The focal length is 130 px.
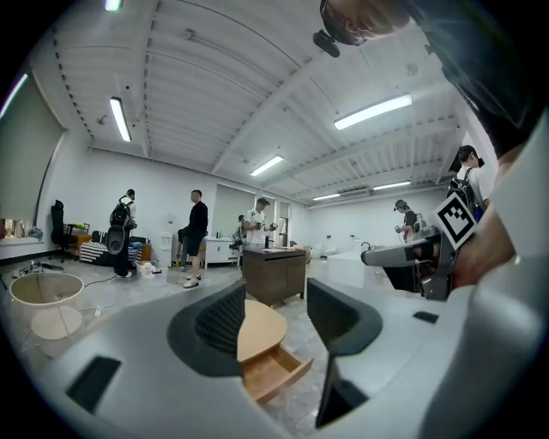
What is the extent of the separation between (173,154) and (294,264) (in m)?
3.837

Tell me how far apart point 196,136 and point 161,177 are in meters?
1.538

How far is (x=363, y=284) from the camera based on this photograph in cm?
177.5

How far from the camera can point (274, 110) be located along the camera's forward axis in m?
1.686

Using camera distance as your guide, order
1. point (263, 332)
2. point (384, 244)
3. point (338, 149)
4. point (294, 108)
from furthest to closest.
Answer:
1. point (384, 244)
2. point (338, 149)
3. point (294, 108)
4. point (263, 332)

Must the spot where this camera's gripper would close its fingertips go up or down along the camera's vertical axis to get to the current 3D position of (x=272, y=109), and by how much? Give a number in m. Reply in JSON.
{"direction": "up", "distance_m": 1.603}

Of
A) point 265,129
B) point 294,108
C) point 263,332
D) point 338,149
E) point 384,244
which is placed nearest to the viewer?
point 263,332

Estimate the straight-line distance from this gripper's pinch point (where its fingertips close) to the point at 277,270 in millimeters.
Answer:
1390

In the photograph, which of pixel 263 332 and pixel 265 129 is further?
pixel 265 129

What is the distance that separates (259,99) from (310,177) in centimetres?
282.7

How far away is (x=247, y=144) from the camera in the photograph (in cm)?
254.9

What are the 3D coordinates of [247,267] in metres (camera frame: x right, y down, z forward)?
(-0.339, 0.609, 1.494)

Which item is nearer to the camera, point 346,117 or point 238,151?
point 346,117

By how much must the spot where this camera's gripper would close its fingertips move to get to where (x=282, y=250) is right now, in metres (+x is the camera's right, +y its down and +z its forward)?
(0.082, 0.349, 1.440)

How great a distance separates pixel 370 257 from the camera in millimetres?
150

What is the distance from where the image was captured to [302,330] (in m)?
0.969

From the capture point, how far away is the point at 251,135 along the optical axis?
2258 millimetres

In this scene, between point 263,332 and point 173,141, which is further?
point 173,141

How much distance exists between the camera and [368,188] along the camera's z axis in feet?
12.646

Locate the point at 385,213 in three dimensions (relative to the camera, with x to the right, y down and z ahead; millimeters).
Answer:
(3994, -182, 3842)

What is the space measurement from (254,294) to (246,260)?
16.45 inches

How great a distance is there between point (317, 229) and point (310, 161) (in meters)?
3.358

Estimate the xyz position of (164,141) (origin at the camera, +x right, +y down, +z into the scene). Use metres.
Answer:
(-2.519, -1.734, 2.129)

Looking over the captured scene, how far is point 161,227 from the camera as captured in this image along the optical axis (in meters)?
2.588

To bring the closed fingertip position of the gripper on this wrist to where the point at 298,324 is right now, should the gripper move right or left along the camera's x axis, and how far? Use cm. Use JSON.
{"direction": "right", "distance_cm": 22.0}

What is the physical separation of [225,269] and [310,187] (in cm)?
399.3

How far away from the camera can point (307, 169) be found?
3.219 metres
